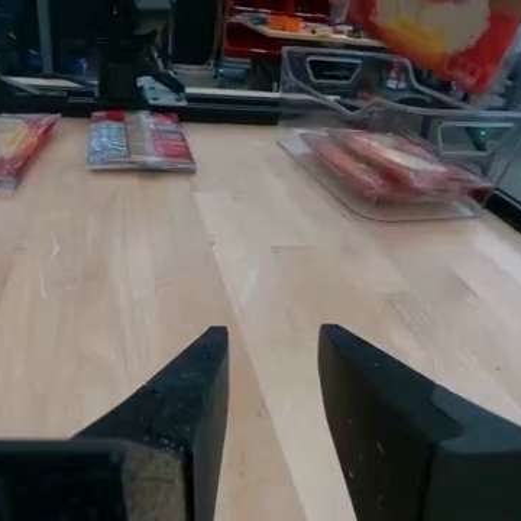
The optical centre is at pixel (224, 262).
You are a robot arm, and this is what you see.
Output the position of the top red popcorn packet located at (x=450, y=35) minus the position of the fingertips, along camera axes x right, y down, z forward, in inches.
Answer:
(6.7, -7.9, 10.4)
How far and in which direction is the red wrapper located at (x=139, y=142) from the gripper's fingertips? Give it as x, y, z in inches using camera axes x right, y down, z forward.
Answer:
(-4.0, -5.6, 14.9)
